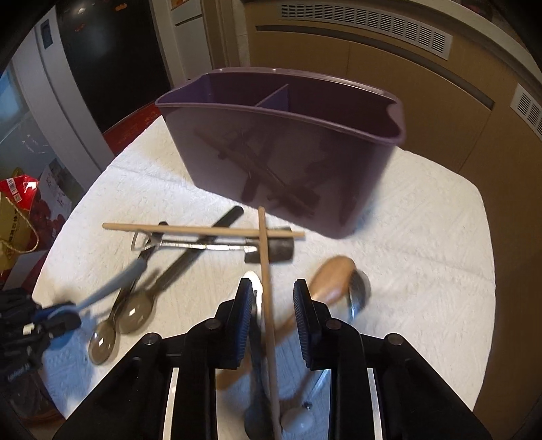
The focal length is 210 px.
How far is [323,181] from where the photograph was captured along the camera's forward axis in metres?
0.131

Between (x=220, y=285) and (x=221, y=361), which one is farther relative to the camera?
(x=220, y=285)

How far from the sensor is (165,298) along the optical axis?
15.7cm

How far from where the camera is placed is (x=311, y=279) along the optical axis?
162mm

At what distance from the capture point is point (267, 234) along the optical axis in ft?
0.584

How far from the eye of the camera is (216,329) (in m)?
0.071

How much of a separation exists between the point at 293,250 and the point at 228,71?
186 mm

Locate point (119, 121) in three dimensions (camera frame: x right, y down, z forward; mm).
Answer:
(-1609, -1143, 1531)

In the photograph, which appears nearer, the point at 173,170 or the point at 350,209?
the point at 350,209

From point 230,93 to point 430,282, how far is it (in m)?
0.270

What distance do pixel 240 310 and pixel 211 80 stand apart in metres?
0.214

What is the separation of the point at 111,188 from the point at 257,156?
248 millimetres

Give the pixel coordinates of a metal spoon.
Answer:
[256, 298]

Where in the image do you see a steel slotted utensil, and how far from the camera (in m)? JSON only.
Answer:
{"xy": [190, 244], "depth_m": 0.183}

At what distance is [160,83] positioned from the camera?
5.066ft

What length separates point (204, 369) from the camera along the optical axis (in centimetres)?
5.1

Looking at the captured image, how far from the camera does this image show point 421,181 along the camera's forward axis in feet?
0.686

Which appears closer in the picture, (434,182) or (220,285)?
(220,285)

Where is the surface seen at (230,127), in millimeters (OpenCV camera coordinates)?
(-28, -69, 126)
